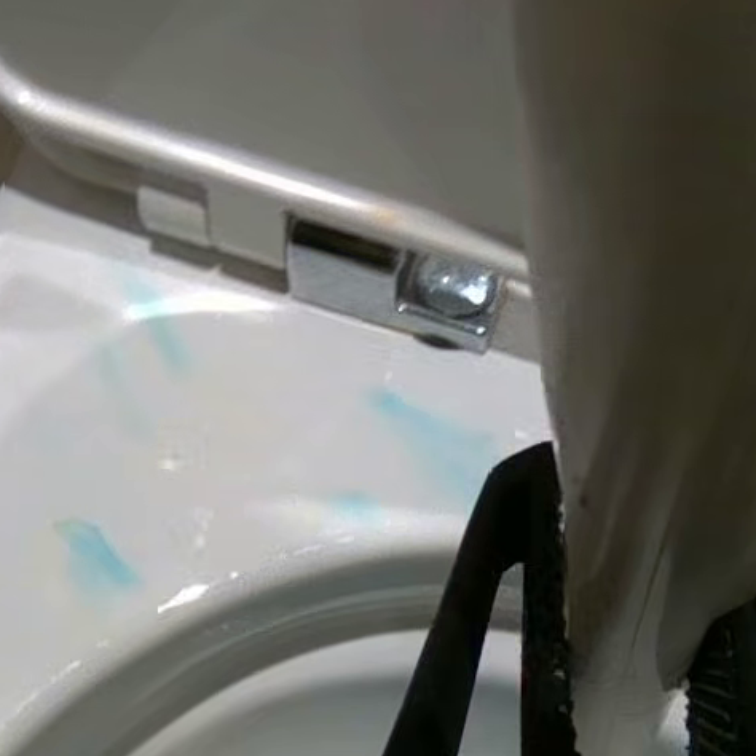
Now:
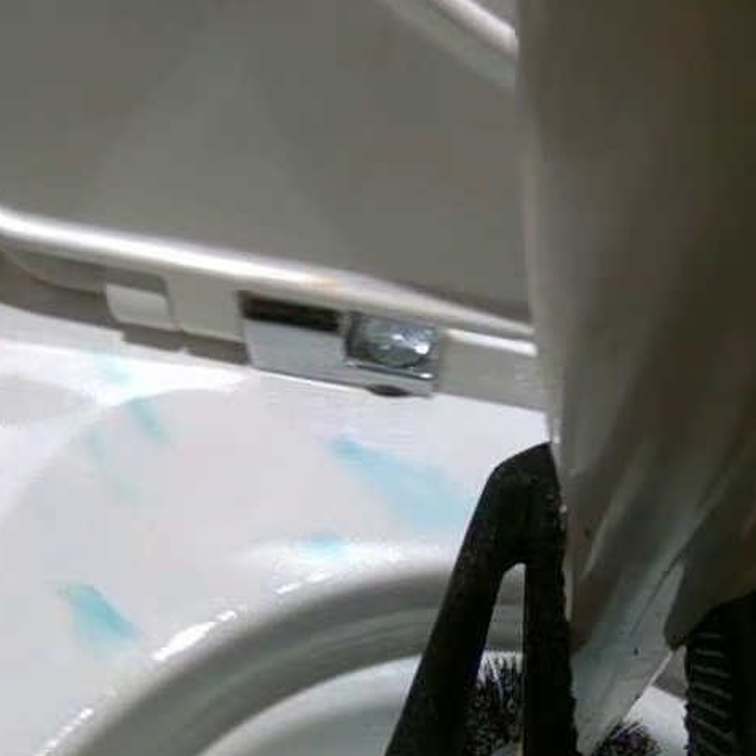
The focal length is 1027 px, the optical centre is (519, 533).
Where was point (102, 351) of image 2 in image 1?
[126, 260]
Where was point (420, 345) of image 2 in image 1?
[473, 293]
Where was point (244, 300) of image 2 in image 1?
[291, 223]
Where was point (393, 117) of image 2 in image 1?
[494, 35]
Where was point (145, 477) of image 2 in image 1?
[161, 408]
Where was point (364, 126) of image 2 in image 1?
[459, 42]
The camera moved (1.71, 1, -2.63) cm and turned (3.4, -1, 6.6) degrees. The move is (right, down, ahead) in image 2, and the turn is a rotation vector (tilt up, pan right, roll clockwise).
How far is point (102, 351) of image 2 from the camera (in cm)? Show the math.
Match in image 1: (126, 260)
Lens distortion: small
Corrected for the turn = (126, 260) rotated by (-3.4, 1, -6.6) degrees = (126, 371)
Disparity in x = 126 - 102 = 24 px
Pixels from centre = 126 - 519 = -393 px
Depth = (focal length * move right - pixels from centre * move ahead) / disparity = (1027 * 1.71 - (-393) * (-2.63)) / 24 = (1756.17 - 1033.59) / 24 = 722.58 / 24 = 30.1 cm
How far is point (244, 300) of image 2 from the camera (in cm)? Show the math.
Match in image 1: (291, 223)
Lens distortion: small
Corrected for the turn = (291, 223) rotated by (-3.4, 1, -6.6) degrees = (283, 316)
Disparity in x = 283 - 244 = 39 px
Pixels from centre = 283 - 519 = -236 px
Depth = (focal length * move right - pixels from centre * move ahead) / disparity = (1027 * 1.71 - (-236) * (-2.63)) / 39 = (1756.17 - 620.68) / 39 = 1135.49 / 39 = 29.1 cm
